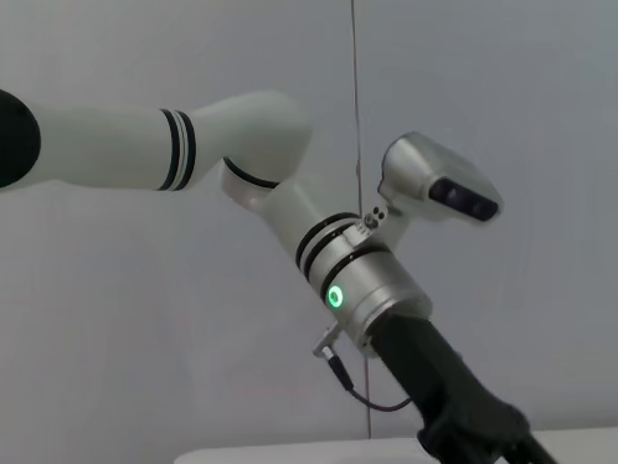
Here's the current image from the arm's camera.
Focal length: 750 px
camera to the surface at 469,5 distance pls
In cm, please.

71.9 cm

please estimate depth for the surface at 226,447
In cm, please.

73.4 cm

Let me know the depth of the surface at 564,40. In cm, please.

73.1 cm

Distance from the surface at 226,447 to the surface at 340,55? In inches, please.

15.5 in

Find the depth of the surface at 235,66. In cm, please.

70.9 cm

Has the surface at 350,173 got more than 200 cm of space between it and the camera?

No

